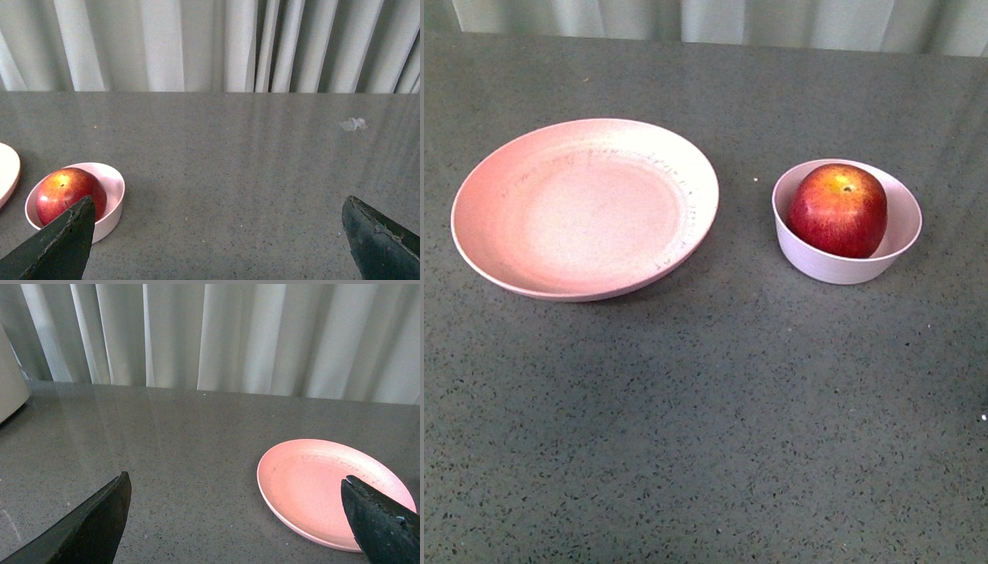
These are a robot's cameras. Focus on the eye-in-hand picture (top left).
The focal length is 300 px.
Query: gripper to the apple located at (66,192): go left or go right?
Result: Left
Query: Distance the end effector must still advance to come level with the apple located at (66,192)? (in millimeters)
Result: 179 millimetres
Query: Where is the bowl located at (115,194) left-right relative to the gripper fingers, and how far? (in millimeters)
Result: Left: 115 millimetres
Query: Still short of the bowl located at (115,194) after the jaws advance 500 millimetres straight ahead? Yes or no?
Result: No
